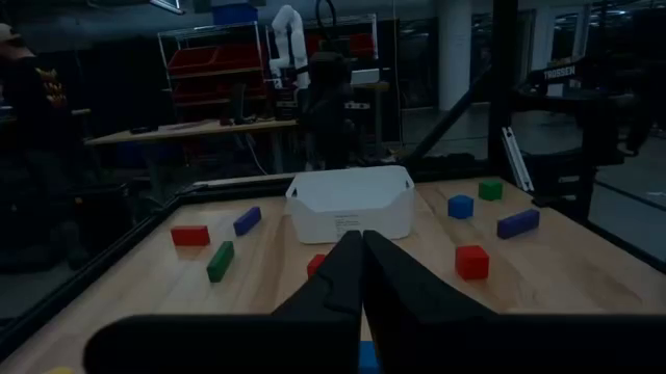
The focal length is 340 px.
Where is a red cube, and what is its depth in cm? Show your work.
Pixel: (472, 260)
Edges: (456, 262), (488, 262)
Apparent span = 488 − 456 = 32 px
Real span ≈ 3.6 cm
Depth = focal length × real span / apparent span = 340 × 3.6 / 32 = 38.2 cm
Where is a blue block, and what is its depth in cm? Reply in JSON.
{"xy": [521, 222], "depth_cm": 49.3}
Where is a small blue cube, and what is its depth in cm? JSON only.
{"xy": [461, 203], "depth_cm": 56.1}
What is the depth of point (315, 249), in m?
0.512
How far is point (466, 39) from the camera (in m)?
4.717
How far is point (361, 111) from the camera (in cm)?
60.9
